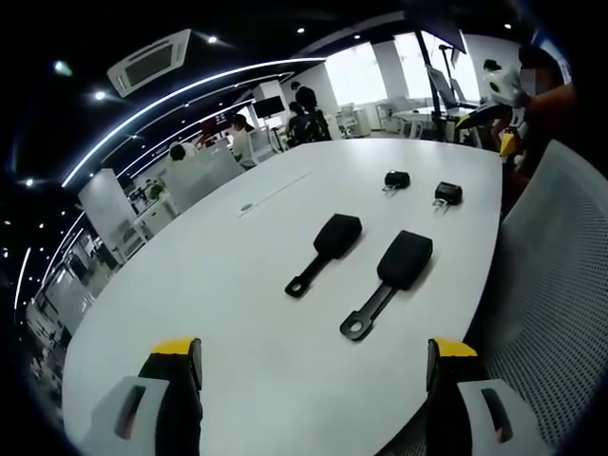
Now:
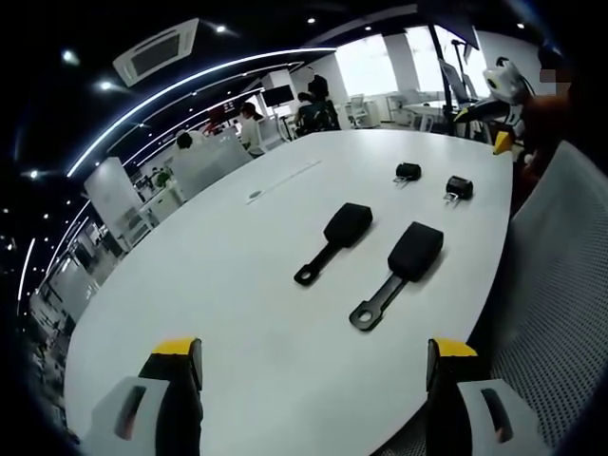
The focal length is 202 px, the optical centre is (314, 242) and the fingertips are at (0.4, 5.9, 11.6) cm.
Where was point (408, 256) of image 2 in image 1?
[398, 264]
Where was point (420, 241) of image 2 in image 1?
[409, 250]
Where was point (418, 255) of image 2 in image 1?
[407, 263]
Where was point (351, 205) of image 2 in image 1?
[339, 216]
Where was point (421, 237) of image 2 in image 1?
[410, 246]
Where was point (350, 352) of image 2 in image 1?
[342, 362]
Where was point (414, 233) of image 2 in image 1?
[403, 241]
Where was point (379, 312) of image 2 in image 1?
[369, 321]
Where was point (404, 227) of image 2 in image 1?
[392, 236]
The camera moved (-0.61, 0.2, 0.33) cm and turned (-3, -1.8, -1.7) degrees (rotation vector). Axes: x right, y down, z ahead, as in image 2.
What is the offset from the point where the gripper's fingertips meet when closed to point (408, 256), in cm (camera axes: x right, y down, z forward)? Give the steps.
Match in image 1: (398, 264)
Lens distortion: small
With the camera's turn undone = (398, 264) rotated by (3, 1.8, 1.7) degrees = (405, 256)
Disparity in x = 405 - 408 = -3 px, too small to triangulate
Depth: about 21.8 cm
Right of the camera: about 11.1 cm
Down from the camera: about 1.6 cm
From the fingertips = (right, down, depth) - fingertips = (11.1, 1.6, 21.8) - (0.4, 5.9, 11.6) = (10.7, -4.3, 10.2) cm
Is that point where the fingertips would close? no
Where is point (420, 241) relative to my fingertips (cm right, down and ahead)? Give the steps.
Match in image 1: (409, 250)
Lens distortion: small
With the camera's turn undone = (409, 250) rotated by (3, 1.8, 1.7) degrees = (417, 242)
Disparity in x = 417 - 420 = -3 px, too small to triangulate
Depth: about 22.2 cm
Right of the camera: about 12.9 cm
Down from the camera: about -0.1 cm
From the fingertips = (right, down, depth) - fingertips = (12.9, -0.1, 22.2) - (0.4, 5.9, 11.6) = (12.5, -6.0, 10.6) cm
Is that point where the fingertips would close? no
